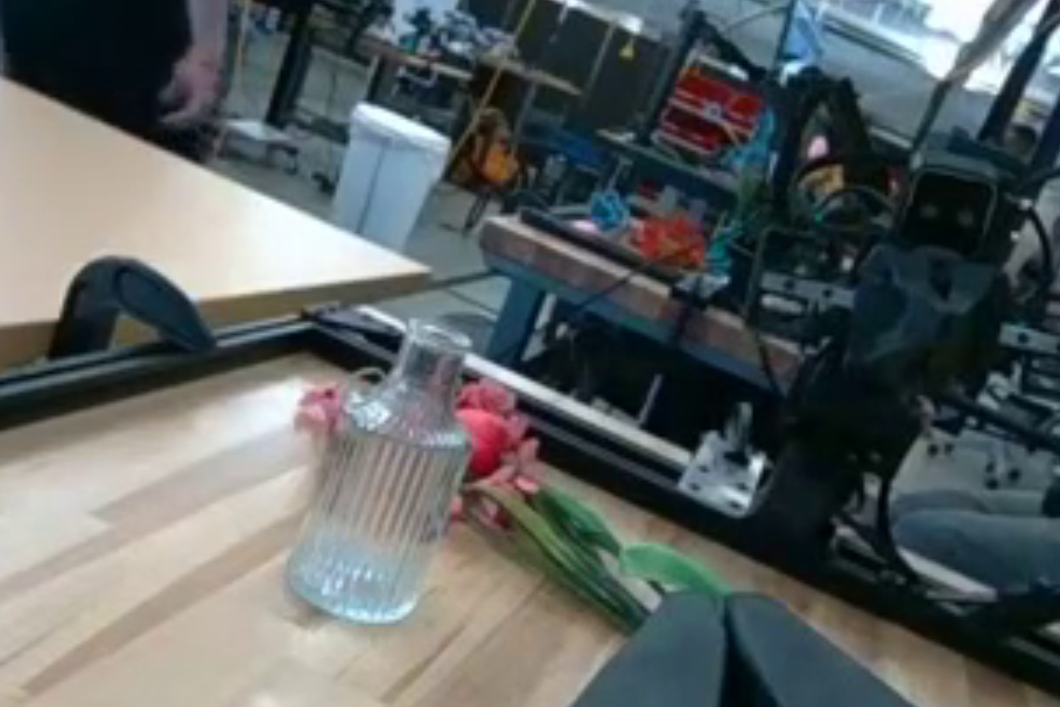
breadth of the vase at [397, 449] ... 5.6 centimeters
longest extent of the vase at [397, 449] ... 13.2 centimeters
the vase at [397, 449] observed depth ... 47.8 centimeters
